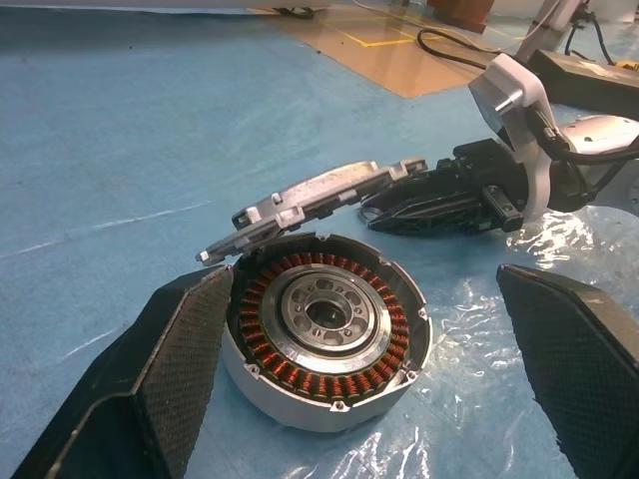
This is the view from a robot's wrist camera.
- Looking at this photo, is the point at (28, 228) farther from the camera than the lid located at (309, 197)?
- yes
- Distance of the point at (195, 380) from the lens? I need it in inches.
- 3.1 inches
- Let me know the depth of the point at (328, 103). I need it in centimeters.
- 42.8 centimeters
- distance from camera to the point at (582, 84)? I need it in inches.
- 22.8 inches
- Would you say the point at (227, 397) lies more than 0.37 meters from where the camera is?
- no
